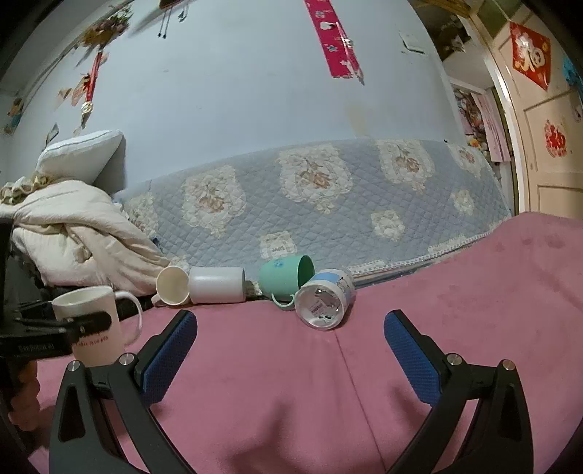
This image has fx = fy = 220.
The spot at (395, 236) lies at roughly 21 inches from the camera.
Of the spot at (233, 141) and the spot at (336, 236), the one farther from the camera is the spot at (233, 141).
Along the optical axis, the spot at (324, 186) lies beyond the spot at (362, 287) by 5 inches.
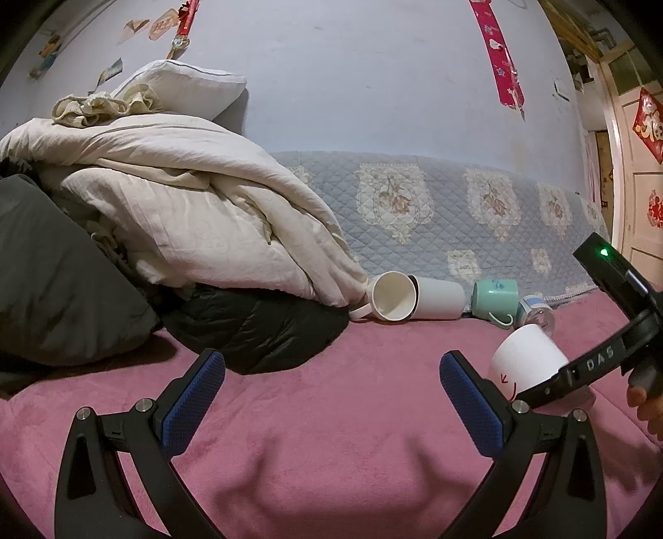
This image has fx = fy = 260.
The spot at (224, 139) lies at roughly 12 inches from the camera.
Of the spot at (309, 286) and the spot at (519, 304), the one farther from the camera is the spot at (519, 304).
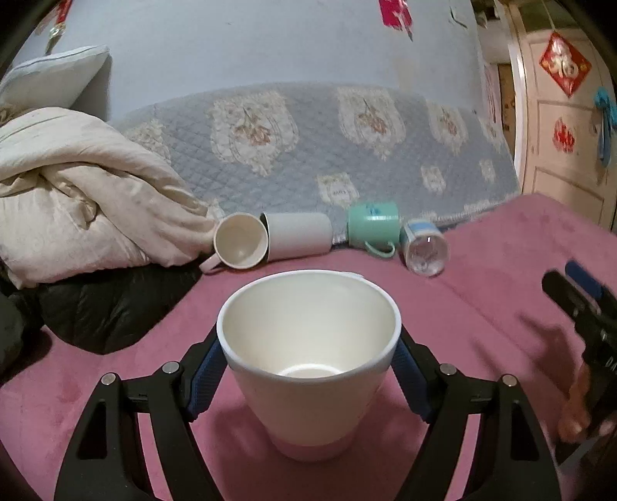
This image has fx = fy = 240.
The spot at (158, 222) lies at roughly 10 inches from the camera.
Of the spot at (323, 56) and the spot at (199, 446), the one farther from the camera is the spot at (323, 56).
